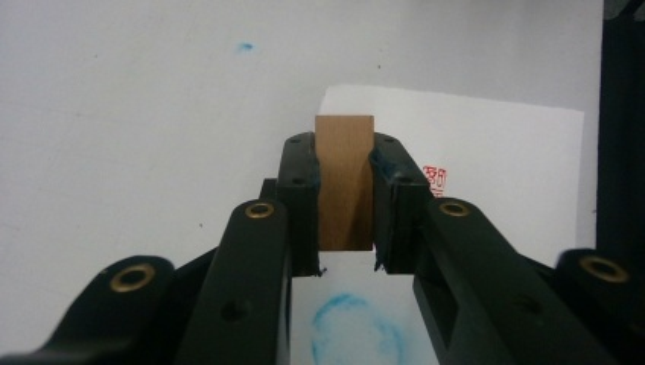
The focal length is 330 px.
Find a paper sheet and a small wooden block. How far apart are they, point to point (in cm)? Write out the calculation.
Paper sheet: pixel (493, 149), depth ≈ 18.7 cm
Small wooden block: pixel (343, 133), depth ≈ 9.1 cm
Difference across the image ≈ 9.1 cm
Depth difference = 18.7 - 9.1 = 9.6 cm
Distance = √(difference across the image² + depth difference²) = √(9.1² + 9.6²) = 13.2 cm
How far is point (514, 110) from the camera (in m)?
0.192
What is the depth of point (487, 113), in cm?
19.4
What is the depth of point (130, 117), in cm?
24.0
